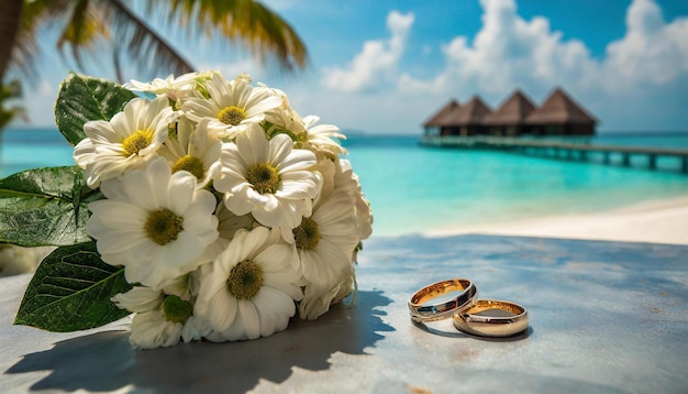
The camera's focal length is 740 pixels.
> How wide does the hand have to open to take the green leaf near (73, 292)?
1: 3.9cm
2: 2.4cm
1: 3.9cm
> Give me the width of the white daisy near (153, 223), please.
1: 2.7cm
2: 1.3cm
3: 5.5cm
3: 5.5cm
